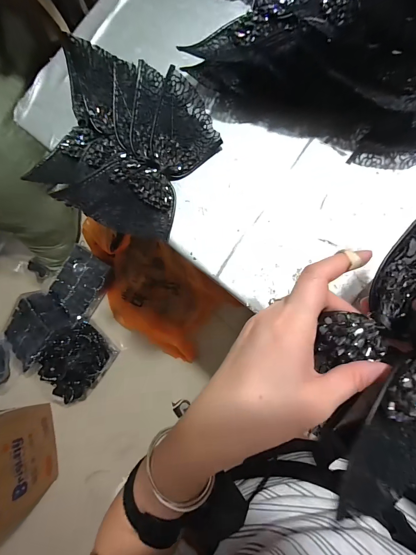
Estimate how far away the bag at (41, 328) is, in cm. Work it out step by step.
Endpoints: (58, 301), (11, 350)
Physical size ≈ 25.5 cm
Size in pixels = √((58 − 11)² + (350 − 301)²) = 68 px
Focal length ≈ 270 px
Distance from the camera = focal length × physical size / size in pixels = 270 × 25.5 / 68 = 101.2 cm
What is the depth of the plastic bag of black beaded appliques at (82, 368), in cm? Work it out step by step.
Endpoints: (105, 335), (52, 395)
Physical size ≈ 29.6 cm
Size in pixels = √((105 − 52)² + (395 − 335)²) = 80 px
Distance from the camera = focal length × physical size / size in pixels = 270 × 29.6 / 80 = 99.9 cm
